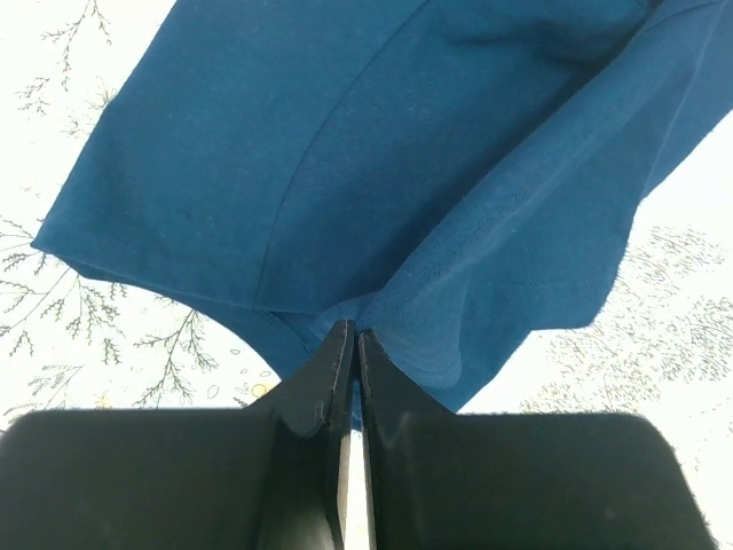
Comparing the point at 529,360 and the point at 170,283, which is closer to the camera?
the point at 170,283

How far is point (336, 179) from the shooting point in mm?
216

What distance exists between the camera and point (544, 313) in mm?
229

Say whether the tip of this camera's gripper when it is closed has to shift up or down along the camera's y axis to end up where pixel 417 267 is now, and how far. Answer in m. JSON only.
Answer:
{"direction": "up", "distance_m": 0.022}

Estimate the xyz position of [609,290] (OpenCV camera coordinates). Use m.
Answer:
(0.132, 0.006, 0.232)

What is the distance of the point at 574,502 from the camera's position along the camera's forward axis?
2.9cm

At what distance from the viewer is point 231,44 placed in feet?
0.65

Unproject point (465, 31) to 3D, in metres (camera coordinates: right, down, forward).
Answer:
(0.046, -0.105, 0.189)

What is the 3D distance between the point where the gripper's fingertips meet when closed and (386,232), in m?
0.09

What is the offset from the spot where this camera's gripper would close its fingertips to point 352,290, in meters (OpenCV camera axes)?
(-0.001, -0.012, 0.083)

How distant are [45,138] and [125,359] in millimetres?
121

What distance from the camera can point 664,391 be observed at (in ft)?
0.85

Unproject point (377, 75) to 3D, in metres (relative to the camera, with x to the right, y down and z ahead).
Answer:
(0.009, -0.091, 0.200)

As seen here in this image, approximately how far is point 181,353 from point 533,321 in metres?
0.19

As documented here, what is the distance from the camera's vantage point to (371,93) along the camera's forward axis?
7.98 inches

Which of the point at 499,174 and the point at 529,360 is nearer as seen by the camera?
the point at 499,174

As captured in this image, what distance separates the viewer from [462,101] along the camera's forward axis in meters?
0.20

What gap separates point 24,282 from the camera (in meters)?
0.24

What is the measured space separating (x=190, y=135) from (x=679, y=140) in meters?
0.22

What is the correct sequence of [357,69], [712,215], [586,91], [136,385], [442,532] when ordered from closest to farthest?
[442,532], [586,91], [357,69], [712,215], [136,385]

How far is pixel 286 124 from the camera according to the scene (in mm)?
207

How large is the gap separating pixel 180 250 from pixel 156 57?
88 millimetres

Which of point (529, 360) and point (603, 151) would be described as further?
point (529, 360)

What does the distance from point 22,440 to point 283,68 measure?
198 mm

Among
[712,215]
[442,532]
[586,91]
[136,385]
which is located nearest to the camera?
[442,532]

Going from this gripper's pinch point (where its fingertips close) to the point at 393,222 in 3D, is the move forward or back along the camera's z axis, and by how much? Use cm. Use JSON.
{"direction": "forward", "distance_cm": 7.3}

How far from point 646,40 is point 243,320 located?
0.22 meters
